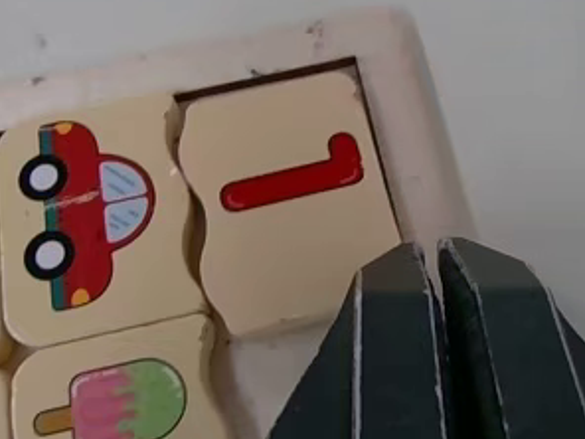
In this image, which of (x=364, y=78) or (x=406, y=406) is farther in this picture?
(x=364, y=78)

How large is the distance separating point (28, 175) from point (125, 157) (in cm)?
1.5

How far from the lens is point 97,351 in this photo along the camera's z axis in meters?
0.109

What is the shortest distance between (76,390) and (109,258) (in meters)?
0.019

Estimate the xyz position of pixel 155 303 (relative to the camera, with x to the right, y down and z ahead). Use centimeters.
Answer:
(-1.9, 1.2, 11.0)

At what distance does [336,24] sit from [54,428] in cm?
7.3

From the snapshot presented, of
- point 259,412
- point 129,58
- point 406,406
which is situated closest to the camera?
point 406,406

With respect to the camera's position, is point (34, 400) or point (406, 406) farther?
point (34, 400)

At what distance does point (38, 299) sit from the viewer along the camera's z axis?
11.2 cm

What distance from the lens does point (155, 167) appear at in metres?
0.118

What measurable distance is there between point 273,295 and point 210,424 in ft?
0.062

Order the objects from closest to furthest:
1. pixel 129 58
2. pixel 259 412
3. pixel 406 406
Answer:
pixel 406 406 < pixel 259 412 < pixel 129 58

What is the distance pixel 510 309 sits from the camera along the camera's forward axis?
79mm

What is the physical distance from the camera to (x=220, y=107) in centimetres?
12.0

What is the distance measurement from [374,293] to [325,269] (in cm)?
2.4

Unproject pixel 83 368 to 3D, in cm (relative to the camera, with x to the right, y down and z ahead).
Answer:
(-2.8, 2.0, 10.8)

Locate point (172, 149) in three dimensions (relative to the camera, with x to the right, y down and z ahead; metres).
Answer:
(-0.018, -0.010, 0.120)

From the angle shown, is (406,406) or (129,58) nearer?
(406,406)

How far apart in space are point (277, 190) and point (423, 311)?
3.9 centimetres

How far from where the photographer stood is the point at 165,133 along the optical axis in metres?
0.120

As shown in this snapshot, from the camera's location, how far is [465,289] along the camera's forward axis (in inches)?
3.44

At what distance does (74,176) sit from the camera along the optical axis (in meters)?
0.118

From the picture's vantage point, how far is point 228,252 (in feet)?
0.366
